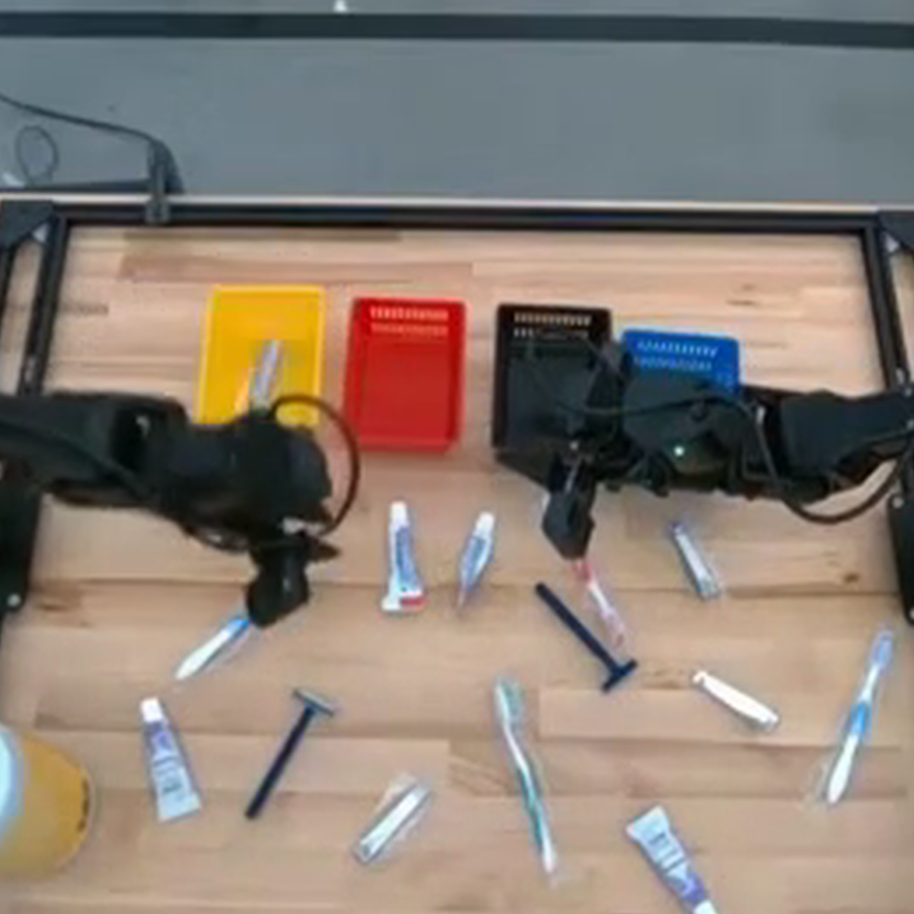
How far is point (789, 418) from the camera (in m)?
0.817
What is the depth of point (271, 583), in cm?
84.8
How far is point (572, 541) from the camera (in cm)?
86.6
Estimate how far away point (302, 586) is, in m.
0.846
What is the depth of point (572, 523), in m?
0.857
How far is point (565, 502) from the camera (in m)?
0.862
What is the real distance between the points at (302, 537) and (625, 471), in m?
0.261
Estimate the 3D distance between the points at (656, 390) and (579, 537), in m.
0.144
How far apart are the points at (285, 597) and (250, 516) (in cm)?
7.0
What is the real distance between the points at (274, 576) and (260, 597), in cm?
2.0
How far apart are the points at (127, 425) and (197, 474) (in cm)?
6.2
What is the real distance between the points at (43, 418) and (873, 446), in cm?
56.7
